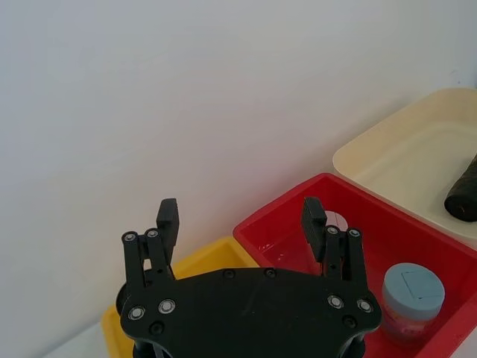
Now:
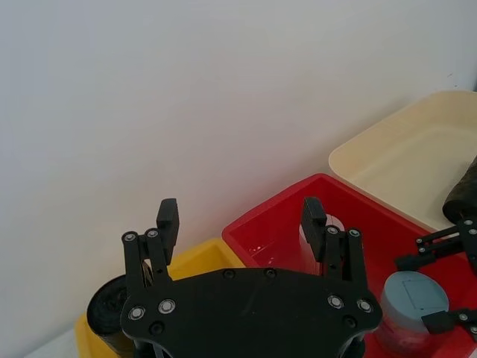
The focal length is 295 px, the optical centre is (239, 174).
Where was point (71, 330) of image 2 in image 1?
[97, 323]
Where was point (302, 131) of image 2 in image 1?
[307, 133]
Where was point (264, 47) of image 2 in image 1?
[269, 56]
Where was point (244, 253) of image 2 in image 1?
[255, 250]
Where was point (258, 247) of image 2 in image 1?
[268, 245]
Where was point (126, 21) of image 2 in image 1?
[141, 39]
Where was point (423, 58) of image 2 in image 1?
[424, 57]
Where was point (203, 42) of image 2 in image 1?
[211, 54]
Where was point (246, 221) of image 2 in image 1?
[255, 220]
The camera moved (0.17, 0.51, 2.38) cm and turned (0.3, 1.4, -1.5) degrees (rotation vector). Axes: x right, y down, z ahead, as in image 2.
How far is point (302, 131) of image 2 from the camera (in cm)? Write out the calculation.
Same point in image 1: (307, 133)
Lens distortion: small
With the camera's turn undone = (307, 133) rotated by (-0.3, -1.4, 1.5) degrees = (300, 136)
Disparity in y = 136 - 131 = 5 px, too small to triangulate
Depth by eye ≈ 46.5 cm
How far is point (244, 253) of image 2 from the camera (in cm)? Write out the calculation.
Same point in image 1: (255, 250)
Lens distortion: small
With the camera's turn undone = (255, 250) rotated by (-0.3, -1.4, 1.5) degrees = (246, 252)
Disparity in x = 246 - 244 = 2 px, too small to triangulate
Depth by eye ≈ 33.4 cm
